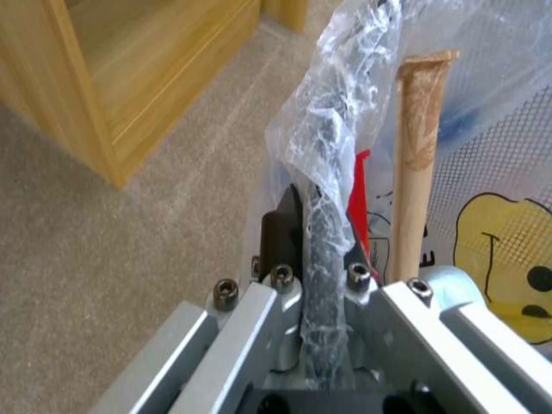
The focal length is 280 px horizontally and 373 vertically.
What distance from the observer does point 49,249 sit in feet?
1.57

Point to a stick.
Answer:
(416, 161)

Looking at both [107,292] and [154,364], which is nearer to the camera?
[154,364]

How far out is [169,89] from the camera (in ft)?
1.91

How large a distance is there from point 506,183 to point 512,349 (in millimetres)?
173

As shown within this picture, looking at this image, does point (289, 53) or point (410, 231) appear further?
point (289, 53)

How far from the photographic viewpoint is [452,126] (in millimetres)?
193

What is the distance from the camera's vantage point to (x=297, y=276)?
4.28 inches

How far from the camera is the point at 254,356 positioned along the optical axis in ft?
0.25

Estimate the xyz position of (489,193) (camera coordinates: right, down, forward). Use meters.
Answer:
(0.162, -0.009, 0.209)

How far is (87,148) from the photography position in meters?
0.51

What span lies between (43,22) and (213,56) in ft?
1.27

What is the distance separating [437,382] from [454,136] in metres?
0.17

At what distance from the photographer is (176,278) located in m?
0.50

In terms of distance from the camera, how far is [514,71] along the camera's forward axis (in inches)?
6.26

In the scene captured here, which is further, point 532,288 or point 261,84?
point 261,84

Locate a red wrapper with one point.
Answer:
(359, 195)

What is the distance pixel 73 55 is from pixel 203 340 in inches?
16.47

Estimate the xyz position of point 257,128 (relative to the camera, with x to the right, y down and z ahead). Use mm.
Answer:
(-42, -149, 689)
